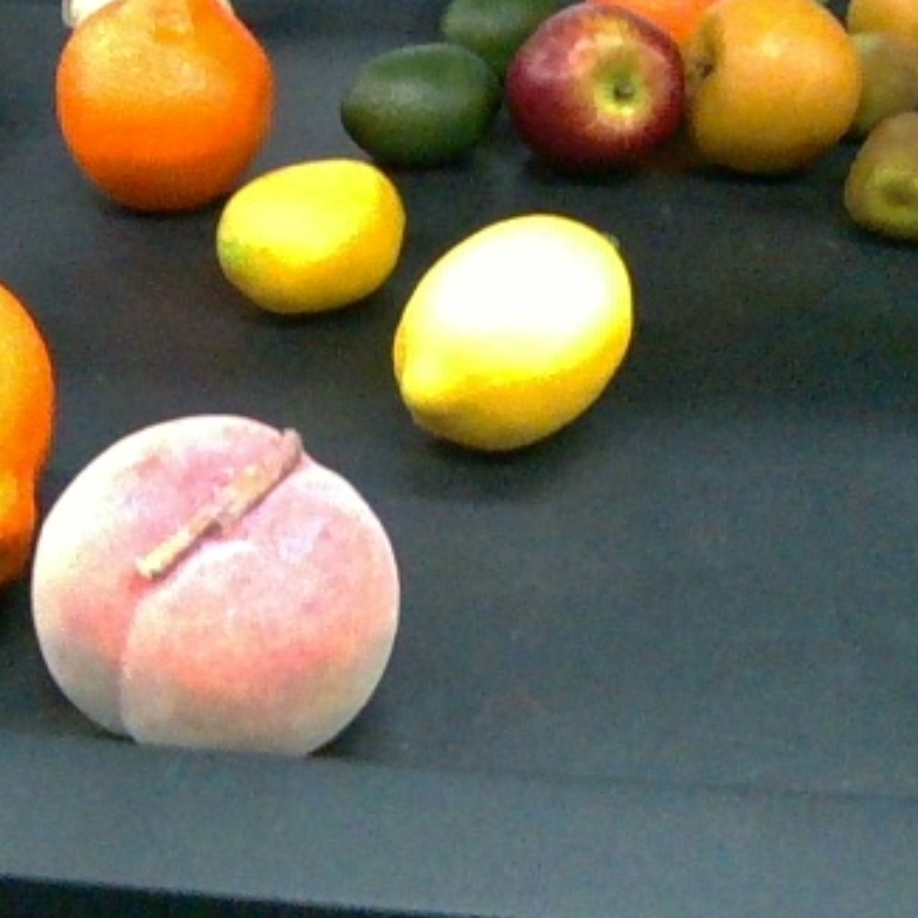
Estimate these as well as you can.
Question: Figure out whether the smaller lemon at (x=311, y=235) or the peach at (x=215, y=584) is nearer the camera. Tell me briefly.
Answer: Looks like the peach.

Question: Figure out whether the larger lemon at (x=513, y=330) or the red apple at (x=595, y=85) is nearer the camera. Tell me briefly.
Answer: Looks like the larger lemon.

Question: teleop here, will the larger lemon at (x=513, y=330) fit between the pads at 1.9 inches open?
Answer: No.

